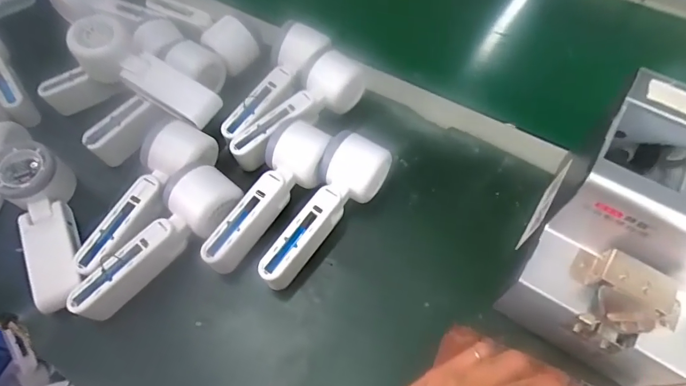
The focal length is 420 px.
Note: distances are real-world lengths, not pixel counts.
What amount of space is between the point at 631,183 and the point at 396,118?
0.804 ft

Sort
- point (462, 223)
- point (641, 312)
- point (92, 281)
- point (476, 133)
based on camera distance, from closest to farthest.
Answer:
point (641, 312) → point (92, 281) → point (462, 223) → point (476, 133)

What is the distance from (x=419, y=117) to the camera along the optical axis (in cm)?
47.1

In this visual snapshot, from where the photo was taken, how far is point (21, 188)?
0.38 m

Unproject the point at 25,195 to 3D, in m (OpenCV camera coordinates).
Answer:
(-0.284, 0.002, 0.379)

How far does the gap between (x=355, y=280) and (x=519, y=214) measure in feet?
0.58

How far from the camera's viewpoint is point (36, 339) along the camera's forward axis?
35.9 cm

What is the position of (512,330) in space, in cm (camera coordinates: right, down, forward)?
(14.5, 11.7, 36.2)

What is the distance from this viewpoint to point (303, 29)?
47.2 cm

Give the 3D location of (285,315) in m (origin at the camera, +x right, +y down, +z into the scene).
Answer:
(-0.051, 0.109, 0.378)

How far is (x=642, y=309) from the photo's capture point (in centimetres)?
28.0

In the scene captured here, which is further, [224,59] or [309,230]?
[224,59]

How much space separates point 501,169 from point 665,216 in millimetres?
186

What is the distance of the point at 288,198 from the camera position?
0.42 m

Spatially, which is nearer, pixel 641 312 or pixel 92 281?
pixel 641 312

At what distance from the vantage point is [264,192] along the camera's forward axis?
39.0 cm

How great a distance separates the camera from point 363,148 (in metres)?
0.40

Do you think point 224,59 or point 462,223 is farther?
point 224,59

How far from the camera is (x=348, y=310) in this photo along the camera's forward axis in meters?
0.38

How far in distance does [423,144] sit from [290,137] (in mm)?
145

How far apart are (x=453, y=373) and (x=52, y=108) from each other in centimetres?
48.2

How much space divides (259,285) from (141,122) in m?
0.22

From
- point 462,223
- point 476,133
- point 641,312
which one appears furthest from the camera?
point 476,133
